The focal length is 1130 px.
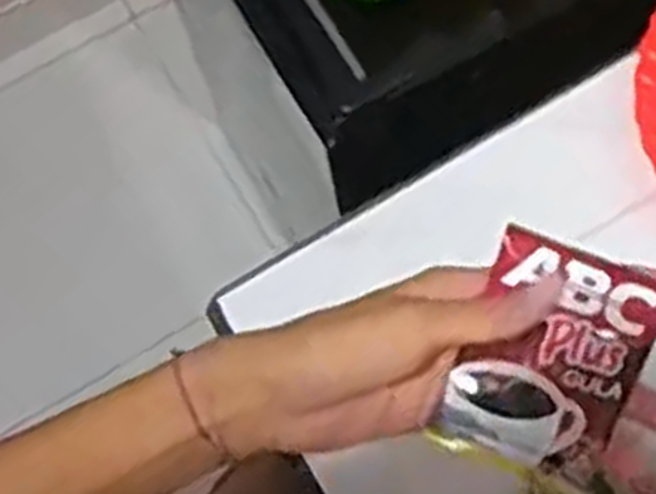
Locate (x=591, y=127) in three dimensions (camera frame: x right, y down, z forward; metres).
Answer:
(0.175, -0.079, 0.740)

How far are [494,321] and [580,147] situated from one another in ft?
1.043

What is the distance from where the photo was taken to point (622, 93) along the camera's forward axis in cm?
74.1

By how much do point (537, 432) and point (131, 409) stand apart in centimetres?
16.6

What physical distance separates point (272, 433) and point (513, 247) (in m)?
0.124

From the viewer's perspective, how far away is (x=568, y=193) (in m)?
0.733

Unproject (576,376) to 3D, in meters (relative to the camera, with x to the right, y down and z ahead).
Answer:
(0.102, 0.053, 0.467)

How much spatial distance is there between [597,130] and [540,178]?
5.0cm

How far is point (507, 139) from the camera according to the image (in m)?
0.750

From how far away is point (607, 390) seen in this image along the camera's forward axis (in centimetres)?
46.6

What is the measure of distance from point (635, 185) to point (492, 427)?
0.303 m

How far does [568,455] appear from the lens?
0.475m

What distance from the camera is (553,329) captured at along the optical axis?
18.28 inches

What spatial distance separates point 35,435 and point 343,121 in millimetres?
418

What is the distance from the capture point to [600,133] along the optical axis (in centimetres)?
73.8

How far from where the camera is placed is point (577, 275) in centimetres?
45.8

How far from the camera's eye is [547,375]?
46.9 cm

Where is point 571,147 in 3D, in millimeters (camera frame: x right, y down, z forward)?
(161, -66, 739)
